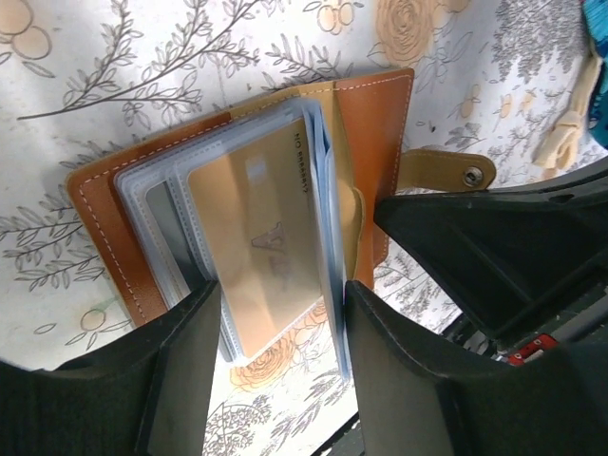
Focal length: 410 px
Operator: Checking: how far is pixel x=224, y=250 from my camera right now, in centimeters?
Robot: 14.5 cm
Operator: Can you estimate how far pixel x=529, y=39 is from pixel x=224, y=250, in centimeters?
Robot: 24.0 cm
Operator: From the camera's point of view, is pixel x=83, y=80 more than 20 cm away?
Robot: no
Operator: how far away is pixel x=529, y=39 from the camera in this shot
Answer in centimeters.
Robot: 25.9 cm
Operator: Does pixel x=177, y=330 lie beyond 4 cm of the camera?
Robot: yes
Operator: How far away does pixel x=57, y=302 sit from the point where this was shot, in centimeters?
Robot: 12.9 cm
